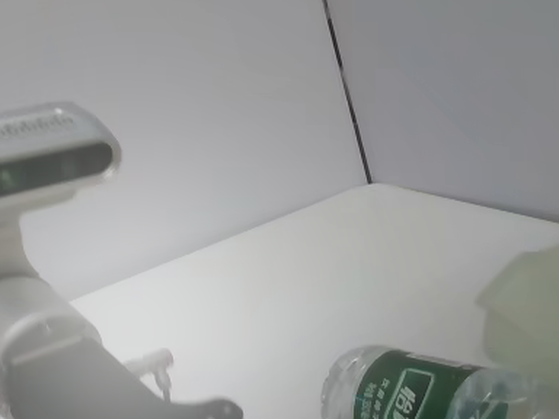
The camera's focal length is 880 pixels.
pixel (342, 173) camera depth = 985 millimetres
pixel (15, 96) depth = 852 millimetres
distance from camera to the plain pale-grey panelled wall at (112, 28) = 867 millimetres
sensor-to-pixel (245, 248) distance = 896 millimetres
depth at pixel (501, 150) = 771 millimetres
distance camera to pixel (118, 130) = 890 millimetres
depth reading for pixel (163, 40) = 887 millimetres
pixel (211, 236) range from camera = 946 millimetres
